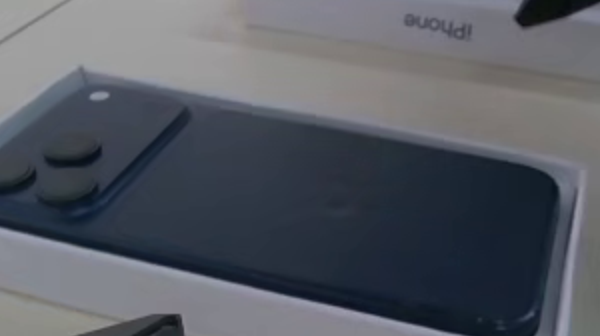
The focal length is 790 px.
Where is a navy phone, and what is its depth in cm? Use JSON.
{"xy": [369, 245], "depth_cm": 20.2}
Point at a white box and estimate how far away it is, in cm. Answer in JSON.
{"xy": [441, 1], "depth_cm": 32.9}
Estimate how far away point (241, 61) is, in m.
0.35
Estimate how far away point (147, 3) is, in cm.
39.4
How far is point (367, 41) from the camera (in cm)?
35.6
